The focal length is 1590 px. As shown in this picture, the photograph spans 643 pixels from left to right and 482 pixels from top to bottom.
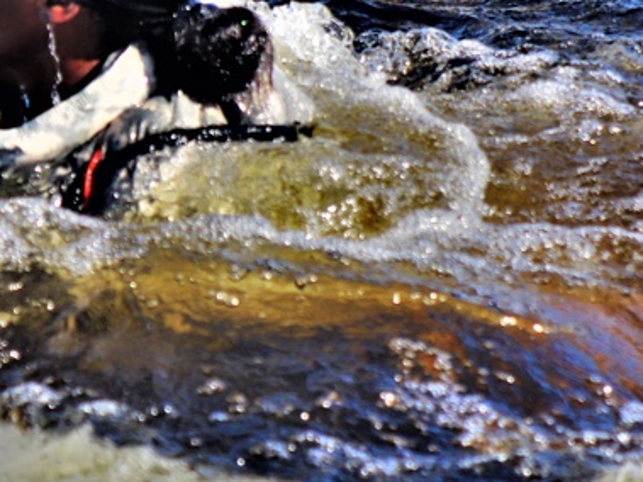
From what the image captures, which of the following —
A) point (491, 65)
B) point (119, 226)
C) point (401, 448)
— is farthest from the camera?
point (491, 65)

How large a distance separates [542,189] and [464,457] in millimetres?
980

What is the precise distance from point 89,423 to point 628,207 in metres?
1.24

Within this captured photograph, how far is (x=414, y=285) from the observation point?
2755mm

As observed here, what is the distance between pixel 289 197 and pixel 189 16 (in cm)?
40

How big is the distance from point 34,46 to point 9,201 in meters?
0.29

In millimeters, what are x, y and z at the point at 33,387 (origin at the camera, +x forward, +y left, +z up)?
(2416, 439, -224)

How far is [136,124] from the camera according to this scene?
291 cm

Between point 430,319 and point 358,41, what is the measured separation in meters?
1.41

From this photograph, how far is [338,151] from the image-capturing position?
3.17 m

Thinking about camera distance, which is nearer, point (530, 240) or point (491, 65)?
point (530, 240)

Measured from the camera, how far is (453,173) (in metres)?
3.17

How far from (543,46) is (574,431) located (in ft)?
5.61

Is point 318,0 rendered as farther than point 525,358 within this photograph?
Yes

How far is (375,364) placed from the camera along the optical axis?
2515 mm

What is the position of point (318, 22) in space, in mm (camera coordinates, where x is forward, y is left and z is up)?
(3840, 8, 528)

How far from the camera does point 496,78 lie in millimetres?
3686

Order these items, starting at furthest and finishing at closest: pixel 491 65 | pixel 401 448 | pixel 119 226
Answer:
pixel 491 65
pixel 119 226
pixel 401 448

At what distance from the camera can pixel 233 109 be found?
9.70ft

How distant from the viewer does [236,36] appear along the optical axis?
9.45ft

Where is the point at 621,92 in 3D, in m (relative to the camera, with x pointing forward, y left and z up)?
(3.62, -0.67, 0.34)

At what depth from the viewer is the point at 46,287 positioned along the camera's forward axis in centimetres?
269

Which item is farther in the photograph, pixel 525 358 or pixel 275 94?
pixel 275 94
